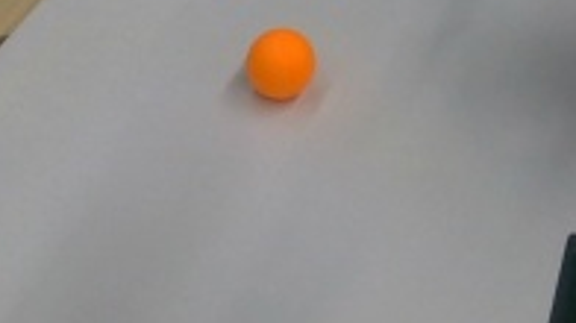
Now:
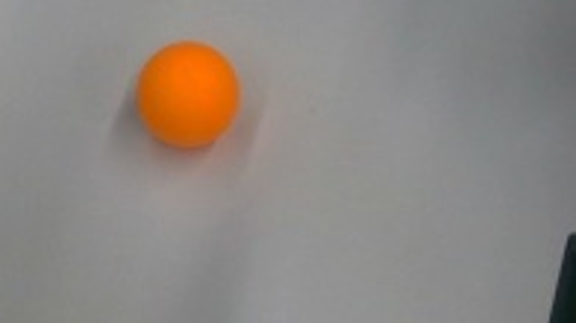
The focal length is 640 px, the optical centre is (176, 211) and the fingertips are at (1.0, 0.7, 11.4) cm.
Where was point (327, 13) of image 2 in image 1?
[386, 35]
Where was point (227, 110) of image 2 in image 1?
[306, 75]
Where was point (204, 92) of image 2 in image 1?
[291, 60]
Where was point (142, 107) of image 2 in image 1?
[250, 65]
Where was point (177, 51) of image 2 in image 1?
[279, 33]
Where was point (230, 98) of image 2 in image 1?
[309, 67]
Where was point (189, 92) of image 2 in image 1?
[282, 59]
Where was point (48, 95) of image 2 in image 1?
[186, 65]
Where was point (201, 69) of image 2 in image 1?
[292, 45]
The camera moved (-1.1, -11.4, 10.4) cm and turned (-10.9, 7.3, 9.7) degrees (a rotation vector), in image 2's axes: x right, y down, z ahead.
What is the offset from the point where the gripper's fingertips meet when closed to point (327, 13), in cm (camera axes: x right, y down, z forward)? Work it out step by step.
Same point in image 1: (386, 35)
Lens distortion: small
With the camera's turn undone = (386, 35) rotated by (10.9, -7.3, -9.7) degrees = (267, -125)
Shift in y = -125 - 13 = -138 px
Pixels from centre = -125 - 211 = -336 px
Depth = (focal length * move down - pixels from centre * move ahead) / shift = (640 * (-11.4) - (-336) * 10.4) / (-138) = (-7296 - (-3494.4)) / (-138) = -3801.6 / (-138) = 27.5 cm
Right of the camera = (x - centre x) * depth / focal length = (327 - 176) * 27.5 / 640 = 6.5 cm
Down from the camera = (y - centre y) * depth / focal length = (13 - 211) * 27.5 / 640 = -8.5 cm
From the fingertips = (right, down, depth) - fingertips = (6.5, -8.5, 27.5) - (1.0, 0.7, 11.4) = (5.5, -9.2, 16.1) cm
Would the fingertips close on that exact spot? no
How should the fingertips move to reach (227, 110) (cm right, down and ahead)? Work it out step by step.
Same point in image 1: (306, 75)
Lens distortion: small
With the camera's turn undone = (306, 75) rotated by (10.9, -7.3, -9.7) degrees = (192, -70)
Shift in y = -70 - 110 = -180 px
Pixels from centre = -70 - 211 = -281 px
Depth = (focal length * move down - pixels from centre * move ahead) / shift = (640 * (-11.4) - (-281) * 10.4) / (-180) = (-7296 - (-2922.4)) / (-180) = -4373.6 / (-180) = 24.3 cm
Right of the camera = (x - centre x) * depth / focal length = (227 - 176) * 24.3 / 640 = 1.9 cm
Down from the camera = (y - centre y) * depth / focal length = (110 - 211) * 24.3 / 640 = -3.8 cm
From the fingertips = (right, down, depth) - fingertips = (1.9, -3.8, 24.3) - (1.0, 0.7, 11.4) = (0.9, -4.5, 12.9) cm
Would the fingertips close on that exact spot? no
